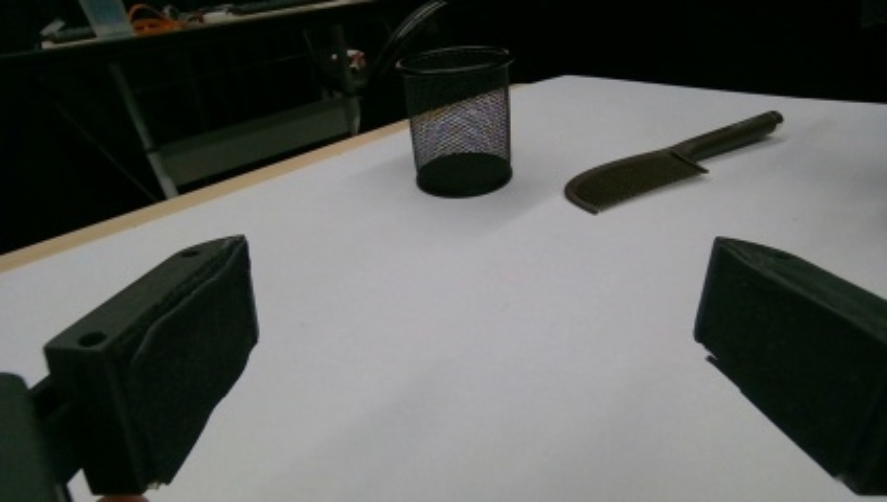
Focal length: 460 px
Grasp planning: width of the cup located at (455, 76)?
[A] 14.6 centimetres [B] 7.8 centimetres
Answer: [B]
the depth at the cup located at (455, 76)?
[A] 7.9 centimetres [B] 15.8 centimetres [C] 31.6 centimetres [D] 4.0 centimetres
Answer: [C]
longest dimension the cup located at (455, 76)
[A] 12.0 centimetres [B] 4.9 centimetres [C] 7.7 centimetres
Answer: [A]
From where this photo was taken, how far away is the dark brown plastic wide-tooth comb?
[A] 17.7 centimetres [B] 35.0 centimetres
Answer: [B]
